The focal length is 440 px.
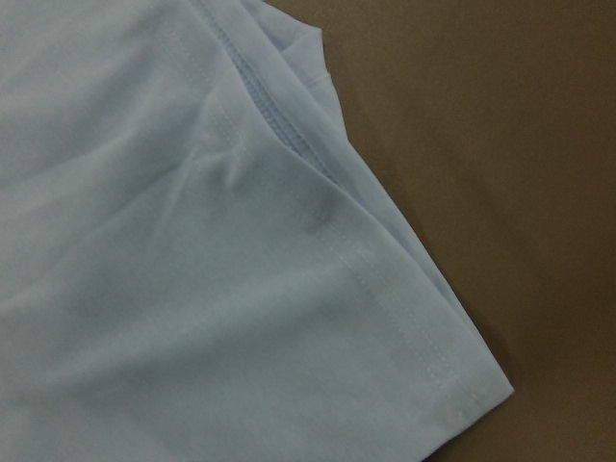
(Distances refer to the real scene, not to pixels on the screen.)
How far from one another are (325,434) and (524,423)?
2.79 inches

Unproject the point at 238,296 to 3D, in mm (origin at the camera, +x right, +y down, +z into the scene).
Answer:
(-27, 26, 171)

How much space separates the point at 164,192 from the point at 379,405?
0.12 metres

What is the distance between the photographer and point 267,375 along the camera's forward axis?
0.17m

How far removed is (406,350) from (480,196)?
6.3cm

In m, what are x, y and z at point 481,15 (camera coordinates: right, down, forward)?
(0.066, -0.082, 0.170)

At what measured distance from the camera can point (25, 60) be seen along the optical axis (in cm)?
18.6

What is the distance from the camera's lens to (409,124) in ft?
0.56

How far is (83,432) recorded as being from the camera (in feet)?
0.56

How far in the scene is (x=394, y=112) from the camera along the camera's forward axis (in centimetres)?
17.1

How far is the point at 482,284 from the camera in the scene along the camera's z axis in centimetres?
16.3

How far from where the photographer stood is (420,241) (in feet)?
0.55

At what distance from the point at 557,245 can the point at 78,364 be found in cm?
18.7

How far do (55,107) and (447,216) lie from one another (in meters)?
0.16

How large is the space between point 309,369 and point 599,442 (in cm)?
10.4

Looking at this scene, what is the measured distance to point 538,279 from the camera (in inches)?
6.33

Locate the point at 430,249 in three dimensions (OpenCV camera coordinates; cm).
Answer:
(4.5, 0.8, 16.6)

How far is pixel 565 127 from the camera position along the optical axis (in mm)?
164
